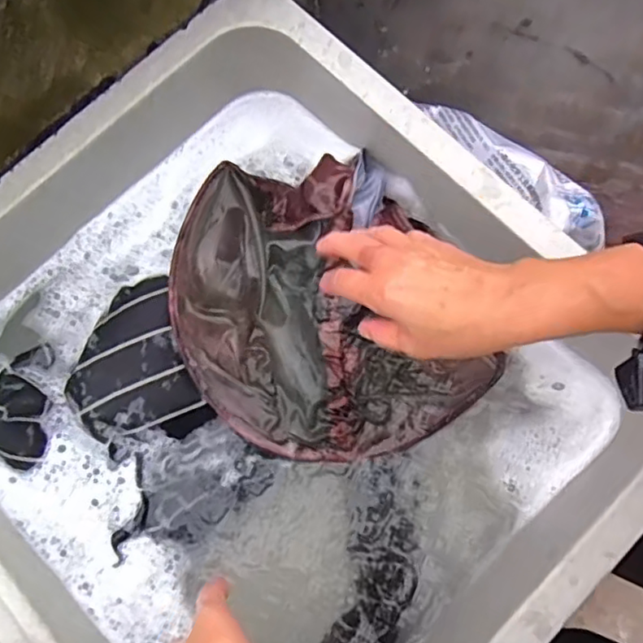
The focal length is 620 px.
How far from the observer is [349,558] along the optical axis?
1.813 ft

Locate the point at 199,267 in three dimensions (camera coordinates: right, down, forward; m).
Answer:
(-0.116, -0.052, 0.586)

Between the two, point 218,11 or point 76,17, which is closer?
point 76,17

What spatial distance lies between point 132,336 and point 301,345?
156mm

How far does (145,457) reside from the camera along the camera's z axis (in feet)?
1.860

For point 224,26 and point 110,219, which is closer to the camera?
point 224,26

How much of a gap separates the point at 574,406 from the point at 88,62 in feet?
1.717

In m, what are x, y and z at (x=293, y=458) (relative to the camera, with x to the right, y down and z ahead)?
(-0.025, 0.126, 0.569)

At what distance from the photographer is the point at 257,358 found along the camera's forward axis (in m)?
0.595

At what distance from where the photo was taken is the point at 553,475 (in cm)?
55.3

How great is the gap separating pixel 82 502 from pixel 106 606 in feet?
0.293

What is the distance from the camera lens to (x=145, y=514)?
55.9 centimetres

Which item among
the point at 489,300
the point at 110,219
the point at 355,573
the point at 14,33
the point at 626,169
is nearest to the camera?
the point at 489,300

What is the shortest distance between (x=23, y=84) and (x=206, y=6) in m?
0.187

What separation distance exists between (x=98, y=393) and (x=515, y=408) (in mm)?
377

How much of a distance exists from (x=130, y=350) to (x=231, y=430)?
0.117 meters

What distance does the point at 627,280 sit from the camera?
0.339 meters

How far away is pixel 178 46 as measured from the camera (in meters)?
0.559

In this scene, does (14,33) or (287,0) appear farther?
(287,0)

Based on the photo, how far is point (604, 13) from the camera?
2.106 feet

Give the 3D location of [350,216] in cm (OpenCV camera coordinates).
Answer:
(2.8, -9.8, 57.3)

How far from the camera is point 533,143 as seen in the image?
0.880m

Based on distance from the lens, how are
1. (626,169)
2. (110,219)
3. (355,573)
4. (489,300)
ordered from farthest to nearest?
(626,169) → (110,219) → (355,573) → (489,300)
